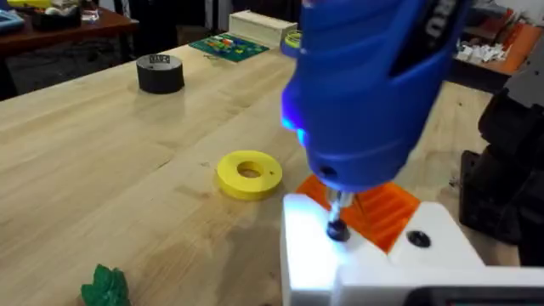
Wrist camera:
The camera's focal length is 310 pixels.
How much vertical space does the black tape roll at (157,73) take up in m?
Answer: 0.048 m
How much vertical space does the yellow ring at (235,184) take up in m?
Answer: 0.017 m
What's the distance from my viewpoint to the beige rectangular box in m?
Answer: 0.918 m
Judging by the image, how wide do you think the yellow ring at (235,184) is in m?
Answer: 0.087 m
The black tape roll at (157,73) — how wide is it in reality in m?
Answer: 0.080 m
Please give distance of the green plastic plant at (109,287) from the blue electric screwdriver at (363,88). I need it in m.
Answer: 0.271 m
